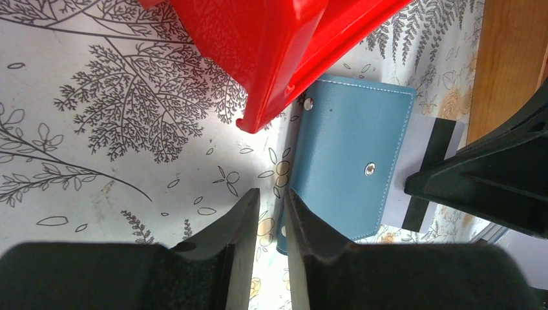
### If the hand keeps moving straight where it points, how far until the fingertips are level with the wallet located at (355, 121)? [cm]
3.1 cm

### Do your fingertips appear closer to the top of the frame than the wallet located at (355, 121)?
no

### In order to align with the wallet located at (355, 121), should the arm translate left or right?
right

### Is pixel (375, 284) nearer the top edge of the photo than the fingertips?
no

